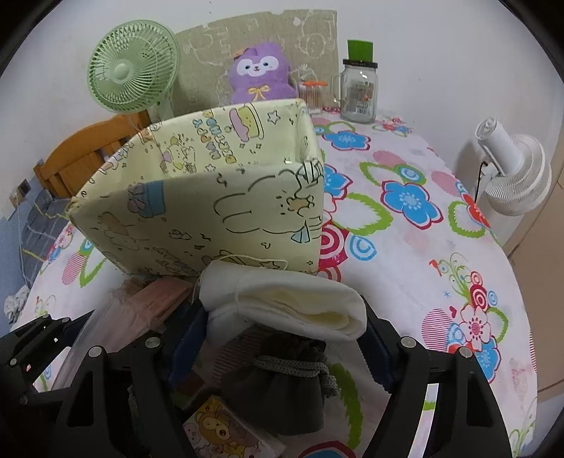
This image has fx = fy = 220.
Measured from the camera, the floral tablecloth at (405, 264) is 16.6 centimeters away.
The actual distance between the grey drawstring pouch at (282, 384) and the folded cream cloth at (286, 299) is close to 4.4 centimeters.
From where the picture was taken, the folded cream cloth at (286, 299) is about 8.7 centimeters away.
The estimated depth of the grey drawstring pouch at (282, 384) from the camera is 8.7 centimeters.
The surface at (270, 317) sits 8.5 centimeters from the camera.
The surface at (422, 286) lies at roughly 15.1 centimeters from the camera.
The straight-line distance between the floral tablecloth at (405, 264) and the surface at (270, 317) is 14.0 centimeters.
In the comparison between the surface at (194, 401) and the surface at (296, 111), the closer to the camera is the surface at (194, 401).
